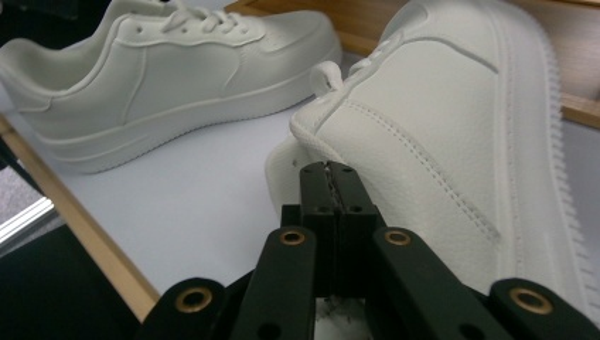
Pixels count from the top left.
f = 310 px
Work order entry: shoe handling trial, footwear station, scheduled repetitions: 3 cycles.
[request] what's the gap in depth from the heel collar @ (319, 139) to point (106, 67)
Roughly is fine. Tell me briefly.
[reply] Roughly 10 cm farther from the camera.
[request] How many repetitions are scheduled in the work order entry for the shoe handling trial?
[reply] The work order entry schedules 3 cycles.
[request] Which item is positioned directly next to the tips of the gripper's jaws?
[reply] The right-hand shoe
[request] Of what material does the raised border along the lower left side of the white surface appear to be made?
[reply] Wood
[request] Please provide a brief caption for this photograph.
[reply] Robotic gripper near white sneakers
